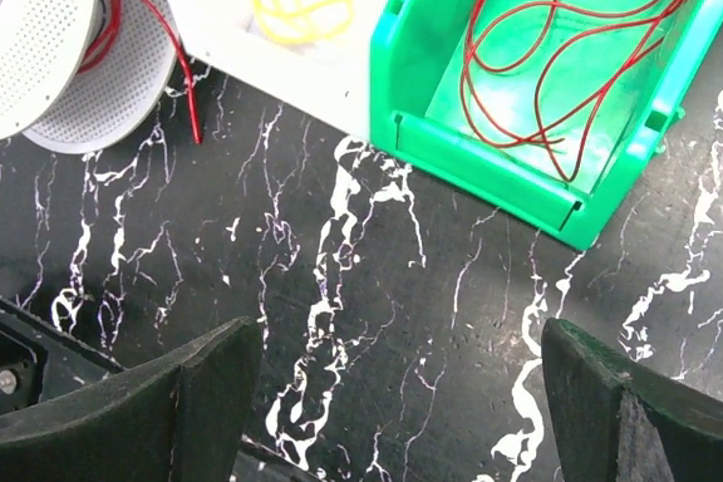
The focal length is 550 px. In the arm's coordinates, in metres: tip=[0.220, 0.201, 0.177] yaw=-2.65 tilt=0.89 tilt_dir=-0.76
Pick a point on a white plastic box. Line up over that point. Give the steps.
White plastic box: pixel (313, 74)
Spot straight below the gripper: (513, 286)
Error right in the picture: about -0.091 m
Error up in the picture: about 0.109 m
Picture right, in the arm's axes = (cos(yaw), sin(yaw)) = (cos(-2.65), sin(-2.65)) = (-0.882, -0.472)
Picture up, in the arm's axes = (-sin(yaw), cos(yaw)) = (0.472, -0.882)
Move = error right * picture right + error up * picture up = -0.091 * (-0.882, -0.472) + 0.109 * (0.472, -0.882) = (0.132, -0.053) m
Goal = tip + move = (0.220, 0.201) + (0.132, -0.053) = (0.352, 0.148) m
Distance to move = sqrt(0.132^2 + (-0.053)^2) = 0.142 m
Lined up before moving (within 0.02 m)? 0.142 >= 0.02, so no
